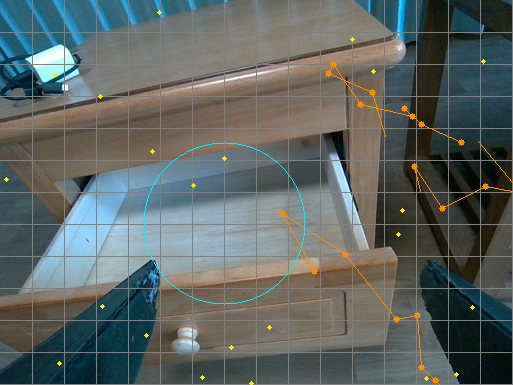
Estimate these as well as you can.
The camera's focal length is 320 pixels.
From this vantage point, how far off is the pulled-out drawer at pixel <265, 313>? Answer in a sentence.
Relative to the camera, the pulled-out drawer at pixel <265, 313> sits at a depth of 26.7 cm.
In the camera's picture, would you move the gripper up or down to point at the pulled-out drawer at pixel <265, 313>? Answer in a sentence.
Per the wrist feed, pointing the jaws at the pulled-out drawer at pixel <265, 313> needs a move down.
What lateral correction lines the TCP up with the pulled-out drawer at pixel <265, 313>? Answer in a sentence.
The lateral shift required before the jaws line up with the pulled-out drawer at pixel <265, 313> is 0.2 cm left.
